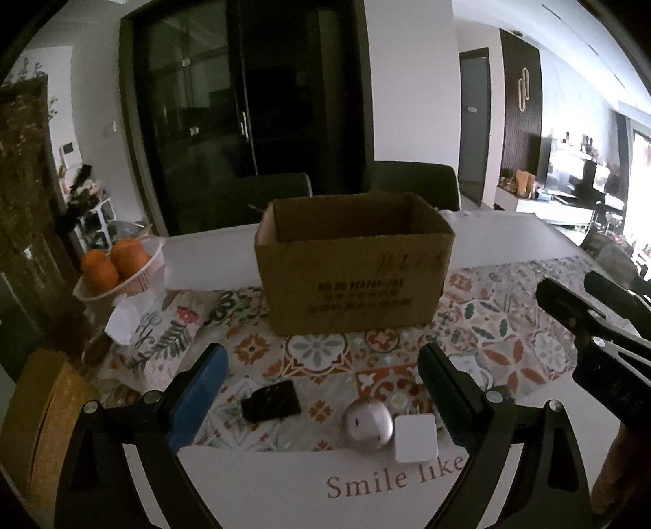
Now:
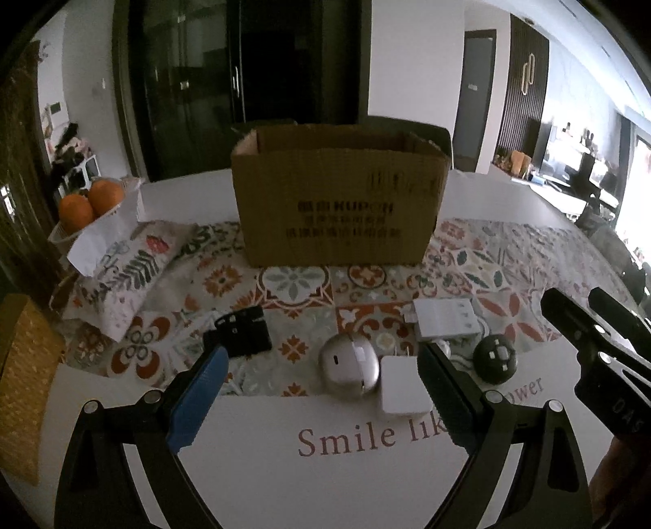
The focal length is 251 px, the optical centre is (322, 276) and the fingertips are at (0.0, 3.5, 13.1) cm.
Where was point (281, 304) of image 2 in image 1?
[307, 371]
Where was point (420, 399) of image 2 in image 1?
[428, 449]
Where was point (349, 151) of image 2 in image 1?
[362, 239]
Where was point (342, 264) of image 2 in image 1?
[360, 330]
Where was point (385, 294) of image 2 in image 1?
[398, 357]
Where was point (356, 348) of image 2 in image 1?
[373, 412]
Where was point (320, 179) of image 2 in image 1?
[336, 265]
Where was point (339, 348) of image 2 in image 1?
[359, 412]
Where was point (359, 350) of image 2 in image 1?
[376, 413]
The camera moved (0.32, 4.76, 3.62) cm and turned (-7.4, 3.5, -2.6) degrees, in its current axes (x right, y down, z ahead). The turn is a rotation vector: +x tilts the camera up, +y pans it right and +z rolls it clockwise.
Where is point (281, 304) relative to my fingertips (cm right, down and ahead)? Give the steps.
In image 1: (307, 371)
Lens distortion: too large to triangulate
Depth ≈ 27.7 cm
Right of the camera = (x − centre x) × depth ÷ focal length = (281 − 322) × 27.7 ÷ 251 = -4.5 cm
Down from the camera = (y − centre y) × depth ÷ focal length = (304 − 276) × 27.7 ÷ 251 = 3.1 cm
From the fingertips = (right, down, depth) − fingertips = (-4.5, 3.1, 27.7) − (0.0, 3.5, 13.1) = (-4.5, -0.4, 14.6) cm
Between the fingers? no
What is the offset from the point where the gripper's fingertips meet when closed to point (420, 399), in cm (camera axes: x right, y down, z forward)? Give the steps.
In image 1: (428, 449)
Lens distortion: too large to triangulate
Depth ≈ 17.6 cm
Right of the camera ≈ 8.0 cm
Down from the camera ≈ 10.0 cm
From the fingertips = (right, down, depth) − fingertips = (8.0, 10.0, 17.6) − (0.0, 3.5, 13.1) = (8.0, 6.5, 4.5) cm
Between the fingers? no
